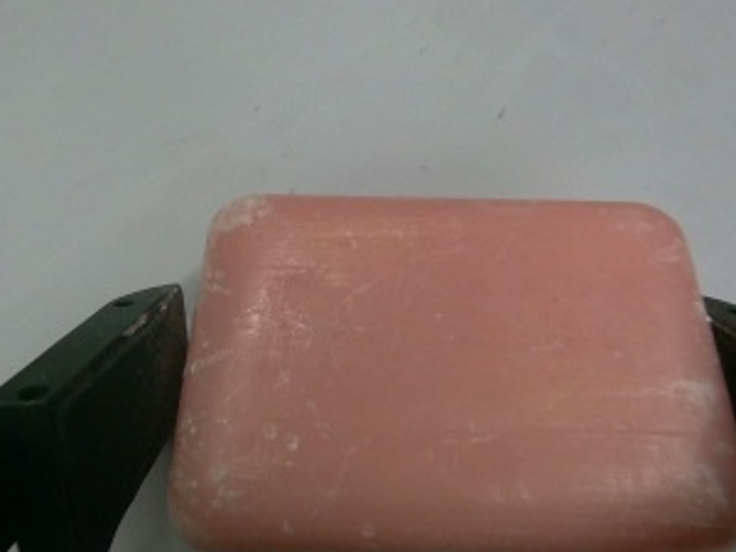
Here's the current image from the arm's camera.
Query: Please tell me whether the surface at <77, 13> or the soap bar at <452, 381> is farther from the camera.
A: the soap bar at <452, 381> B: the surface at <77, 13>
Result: B
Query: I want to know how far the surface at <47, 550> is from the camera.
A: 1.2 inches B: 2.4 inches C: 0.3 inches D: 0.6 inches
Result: B
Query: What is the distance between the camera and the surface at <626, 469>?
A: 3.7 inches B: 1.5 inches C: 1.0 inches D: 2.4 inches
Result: D
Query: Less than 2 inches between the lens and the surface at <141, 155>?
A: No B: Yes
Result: A
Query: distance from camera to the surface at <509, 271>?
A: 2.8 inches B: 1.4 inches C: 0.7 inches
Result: A
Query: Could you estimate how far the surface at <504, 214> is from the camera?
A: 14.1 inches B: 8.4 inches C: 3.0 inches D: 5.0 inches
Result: C
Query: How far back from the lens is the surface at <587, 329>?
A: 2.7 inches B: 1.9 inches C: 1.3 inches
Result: A
